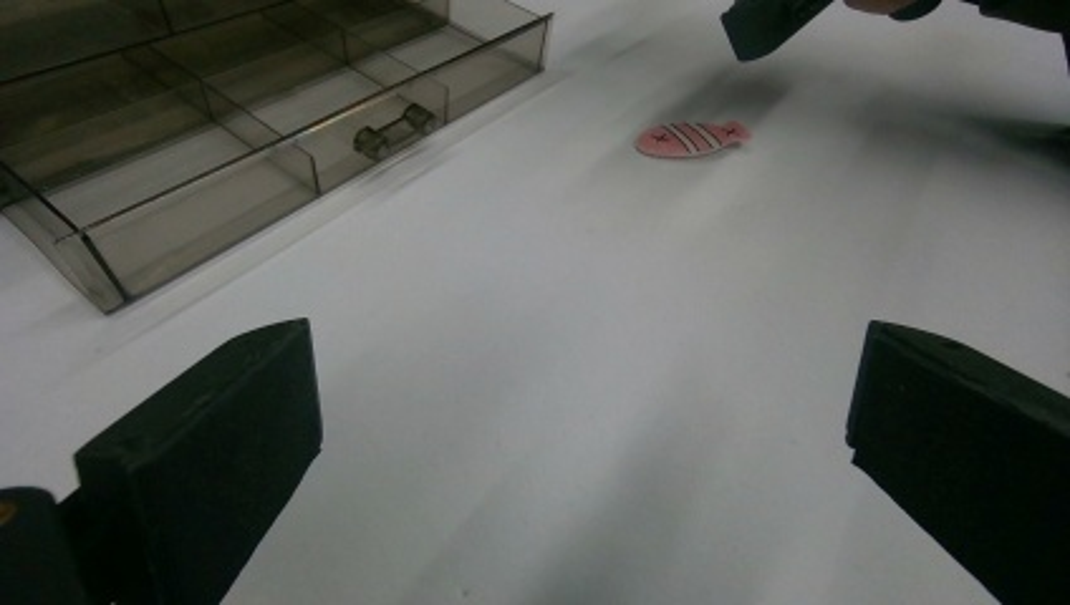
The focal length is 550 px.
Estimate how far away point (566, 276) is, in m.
0.198
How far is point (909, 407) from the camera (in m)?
0.074
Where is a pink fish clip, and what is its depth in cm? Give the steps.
Location: (682, 139)
Endpoints: (637, 139), (748, 139)
Span in the image = 748 - 637 = 111 px
True span ≈ 5.5 cm
Depth = focal length · true span / span in the image = 550 · 5.5 / 111 = 27.3 cm
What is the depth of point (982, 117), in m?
0.318
